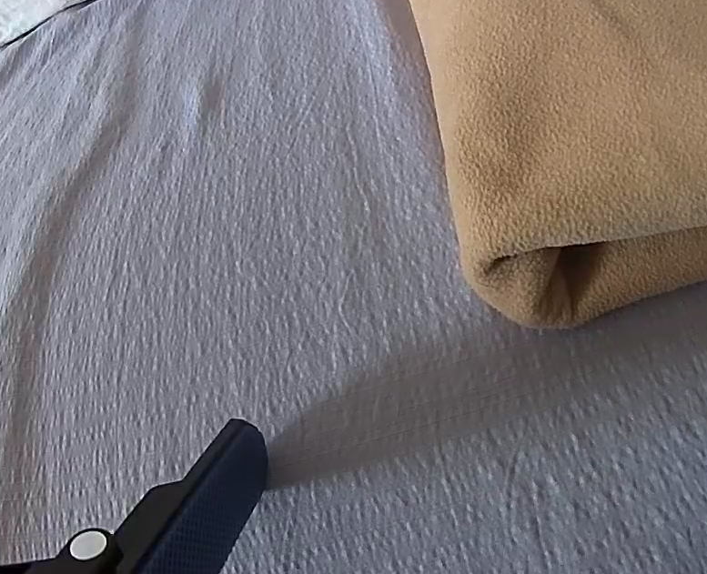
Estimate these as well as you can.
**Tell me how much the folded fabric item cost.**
Can't tell from the photo.

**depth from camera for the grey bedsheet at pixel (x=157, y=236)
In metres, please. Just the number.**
0.166

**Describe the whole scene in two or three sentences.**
A folded tan fleece blanket lies at the upper right on a grey, textured bedsheet. A dark gripper finger with a round white spot reaches in from the lower left. A bit of pale fabric shows in the top left corner.

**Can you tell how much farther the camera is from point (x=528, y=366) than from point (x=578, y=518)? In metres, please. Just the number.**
0.020

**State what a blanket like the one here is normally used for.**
Keeping warm.

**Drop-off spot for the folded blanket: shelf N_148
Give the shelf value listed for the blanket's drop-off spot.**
N_148

